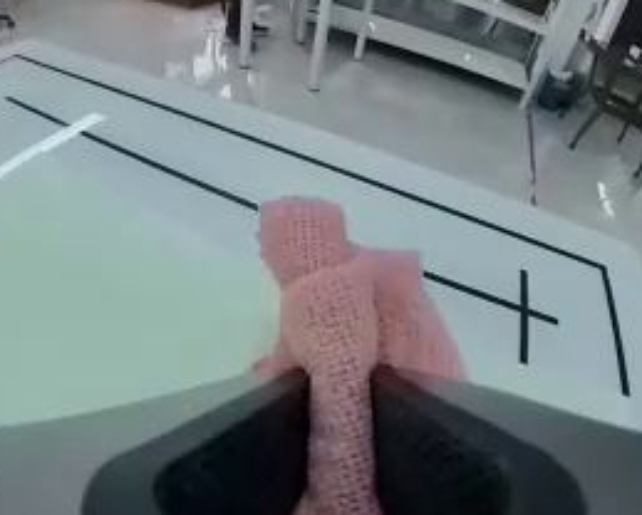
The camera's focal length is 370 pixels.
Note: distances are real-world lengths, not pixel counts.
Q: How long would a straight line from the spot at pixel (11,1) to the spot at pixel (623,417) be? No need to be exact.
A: Around 4.5 m.
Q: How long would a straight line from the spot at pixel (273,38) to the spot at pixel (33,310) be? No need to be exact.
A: Around 2.9 m.
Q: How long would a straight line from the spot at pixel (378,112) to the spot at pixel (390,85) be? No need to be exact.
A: Around 0.4 m.
